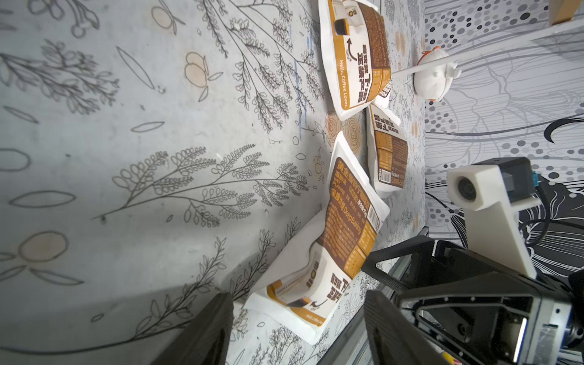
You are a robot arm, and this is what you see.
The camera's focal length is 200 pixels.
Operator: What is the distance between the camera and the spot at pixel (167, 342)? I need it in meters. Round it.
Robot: The camera is 0.07m from the spot at pixel (167, 342).
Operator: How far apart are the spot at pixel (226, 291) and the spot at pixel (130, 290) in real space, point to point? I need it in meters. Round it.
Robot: Around 0.04m.
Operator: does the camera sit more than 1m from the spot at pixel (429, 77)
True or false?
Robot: false
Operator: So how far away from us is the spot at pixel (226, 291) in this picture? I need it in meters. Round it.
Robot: About 0.10m from the camera.
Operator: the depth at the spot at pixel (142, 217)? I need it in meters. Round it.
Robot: The depth is 0.07m.
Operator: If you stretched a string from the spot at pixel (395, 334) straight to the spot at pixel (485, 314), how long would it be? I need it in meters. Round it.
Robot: Around 0.12m.
